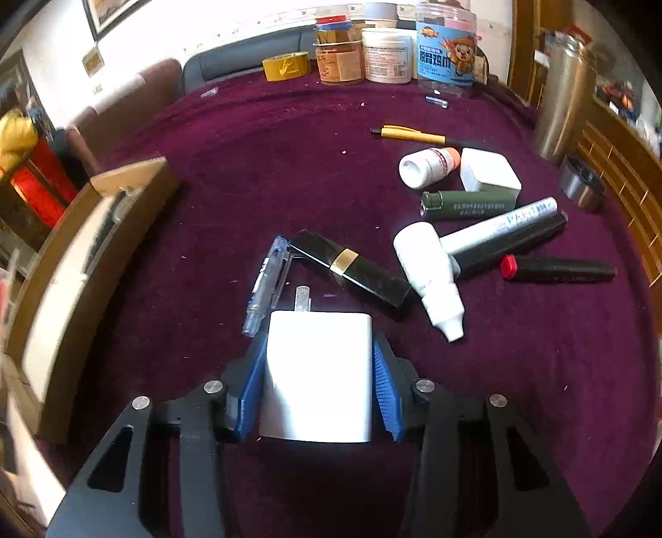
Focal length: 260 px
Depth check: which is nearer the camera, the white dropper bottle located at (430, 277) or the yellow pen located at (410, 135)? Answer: The white dropper bottle.
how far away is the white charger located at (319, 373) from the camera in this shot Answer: About 9.8 centimeters.
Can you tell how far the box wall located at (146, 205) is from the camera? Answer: About 20.0 centimeters.
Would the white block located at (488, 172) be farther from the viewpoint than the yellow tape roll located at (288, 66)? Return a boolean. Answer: False
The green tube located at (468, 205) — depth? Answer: About 15.2 centimeters.
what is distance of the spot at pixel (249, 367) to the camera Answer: About 8.9 centimeters.
